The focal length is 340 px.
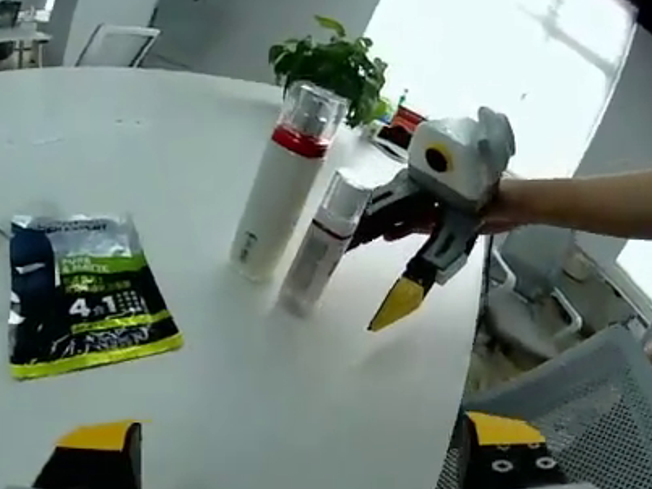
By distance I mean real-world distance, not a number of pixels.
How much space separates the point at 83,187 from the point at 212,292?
0.642 feet

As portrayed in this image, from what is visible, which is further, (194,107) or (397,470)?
(194,107)

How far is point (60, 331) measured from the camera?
0.530 feet

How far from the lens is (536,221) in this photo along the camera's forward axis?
0.958 feet

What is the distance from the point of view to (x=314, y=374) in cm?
23.5

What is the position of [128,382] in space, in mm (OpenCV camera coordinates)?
(-115, 80, 164)

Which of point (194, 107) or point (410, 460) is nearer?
point (410, 460)

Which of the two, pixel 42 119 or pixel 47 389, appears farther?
pixel 42 119

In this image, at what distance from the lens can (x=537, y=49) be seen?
1765 millimetres

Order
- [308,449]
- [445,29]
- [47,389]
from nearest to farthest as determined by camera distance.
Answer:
[47,389] < [308,449] < [445,29]

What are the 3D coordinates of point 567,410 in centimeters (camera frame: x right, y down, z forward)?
(19.1, 12.3, 19.3)

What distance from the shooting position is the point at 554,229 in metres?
1.504

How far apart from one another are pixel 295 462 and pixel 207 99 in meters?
0.858

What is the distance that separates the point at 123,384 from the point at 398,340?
0.785ft

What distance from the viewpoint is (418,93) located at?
7.407 ft

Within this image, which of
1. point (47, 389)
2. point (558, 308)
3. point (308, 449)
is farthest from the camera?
point (558, 308)

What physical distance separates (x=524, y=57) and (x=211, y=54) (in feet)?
8.600

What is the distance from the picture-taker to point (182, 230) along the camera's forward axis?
1.005 ft

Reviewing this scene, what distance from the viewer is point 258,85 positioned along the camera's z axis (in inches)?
53.97

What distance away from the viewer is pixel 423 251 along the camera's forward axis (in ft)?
0.905

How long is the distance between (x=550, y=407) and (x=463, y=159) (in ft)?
0.690

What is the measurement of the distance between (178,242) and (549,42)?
8.699 feet

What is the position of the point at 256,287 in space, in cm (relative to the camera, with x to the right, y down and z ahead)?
(-6.0, 3.7, 28.8)
